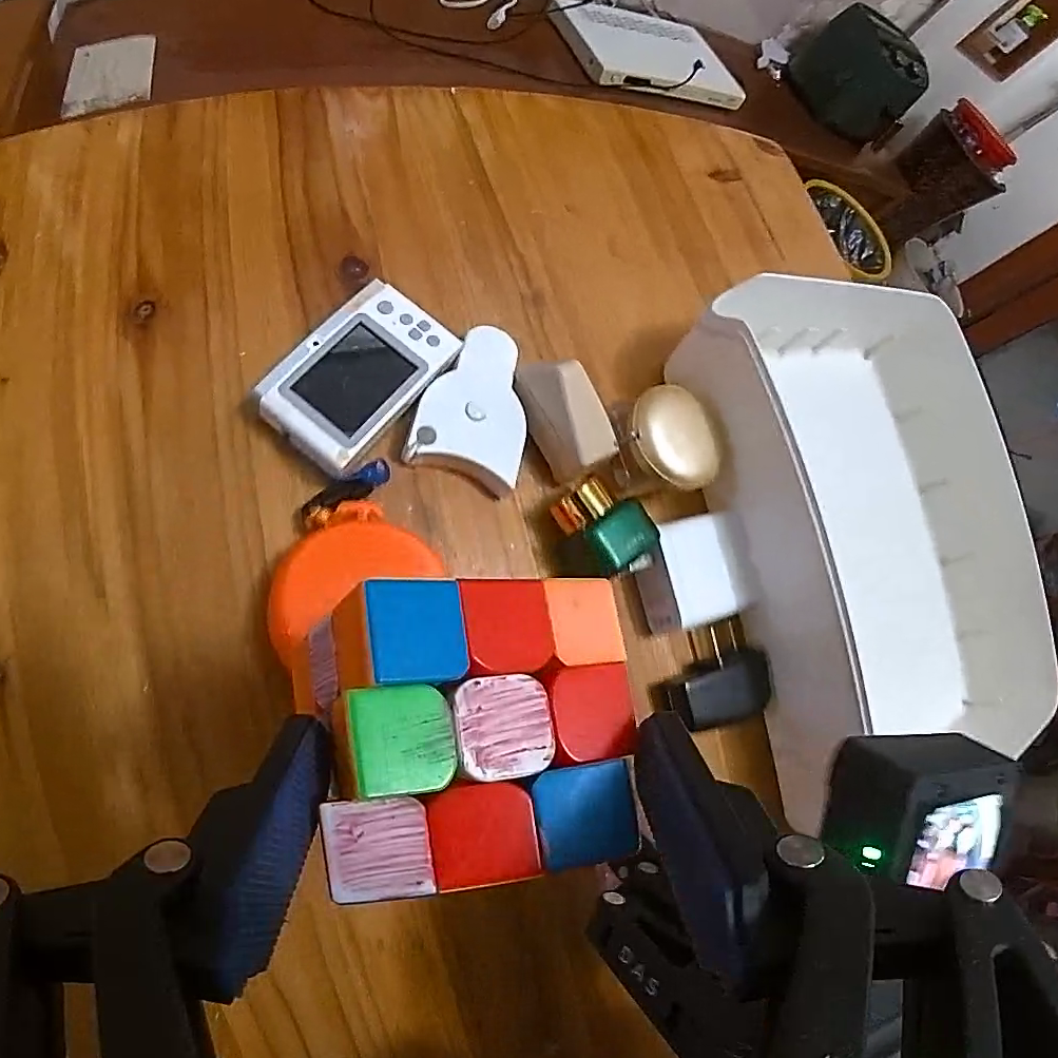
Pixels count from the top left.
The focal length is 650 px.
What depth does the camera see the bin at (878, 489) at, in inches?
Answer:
about 16.0 in
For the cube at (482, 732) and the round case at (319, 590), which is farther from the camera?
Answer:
the round case
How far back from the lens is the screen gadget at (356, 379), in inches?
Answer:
about 11.2 in
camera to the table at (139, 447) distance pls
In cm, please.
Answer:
about 27.3 cm
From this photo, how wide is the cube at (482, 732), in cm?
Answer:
about 1.8 cm
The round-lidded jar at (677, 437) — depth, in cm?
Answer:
about 30.2 cm
